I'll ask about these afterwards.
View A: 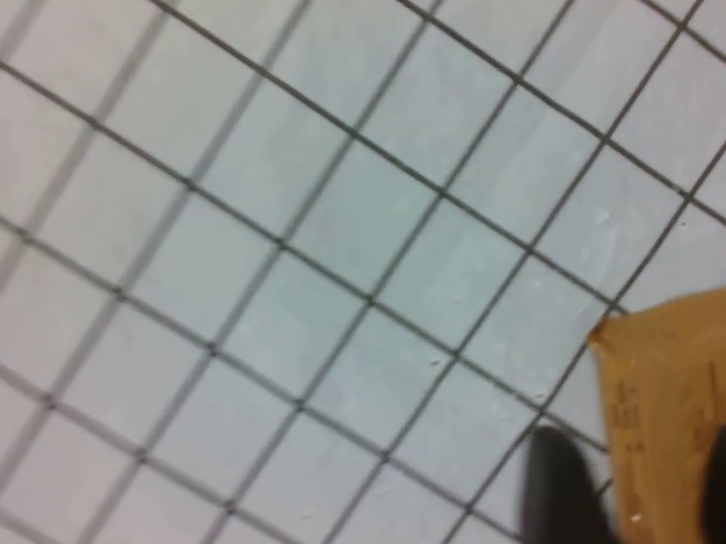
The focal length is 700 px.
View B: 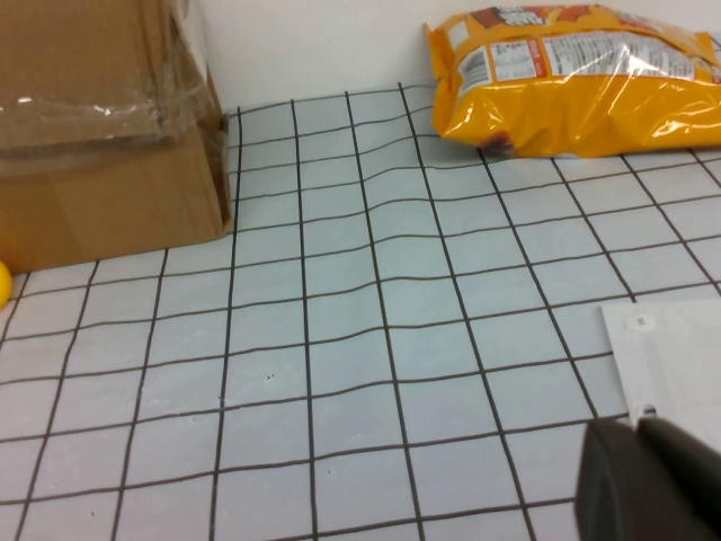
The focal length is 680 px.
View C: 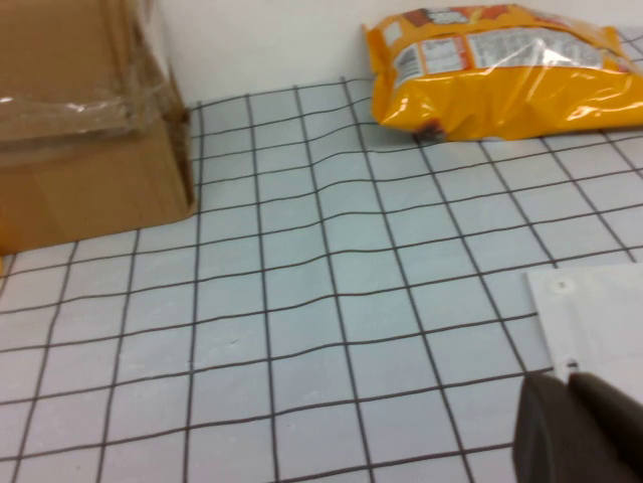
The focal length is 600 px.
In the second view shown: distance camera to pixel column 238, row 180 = 482 millimeters.
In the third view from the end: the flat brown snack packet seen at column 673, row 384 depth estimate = 256 millimeters.
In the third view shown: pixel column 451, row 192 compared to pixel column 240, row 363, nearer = Pixel column 240, row 363.
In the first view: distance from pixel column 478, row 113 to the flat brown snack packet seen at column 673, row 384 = 121 millimeters.
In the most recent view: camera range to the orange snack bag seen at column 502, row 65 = 436 millimeters.
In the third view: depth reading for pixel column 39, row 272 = 408 millimeters.
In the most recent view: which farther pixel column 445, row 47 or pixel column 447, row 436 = Pixel column 445, row 47.
